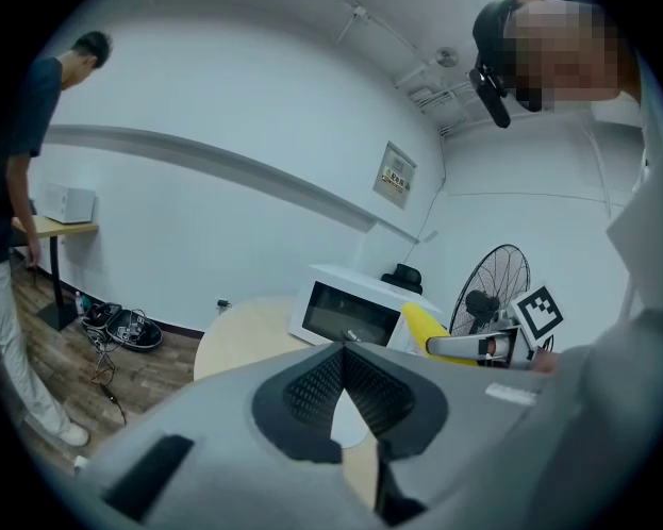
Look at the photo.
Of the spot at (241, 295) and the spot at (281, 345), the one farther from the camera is the spot at (241, 295).
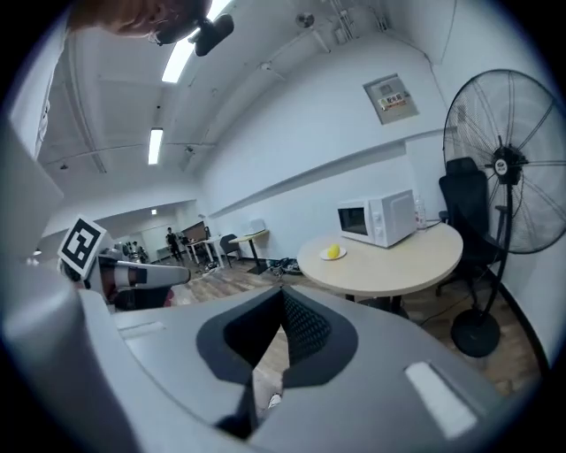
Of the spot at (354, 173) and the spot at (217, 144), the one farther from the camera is the spot at (217, 144).
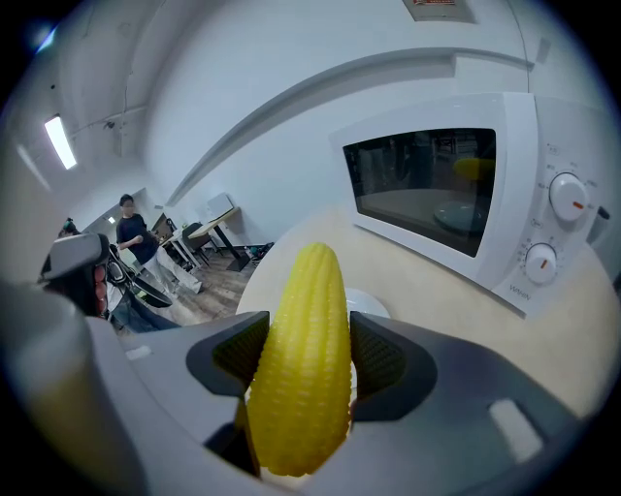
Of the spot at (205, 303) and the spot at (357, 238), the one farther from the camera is the spot at (205, 303).
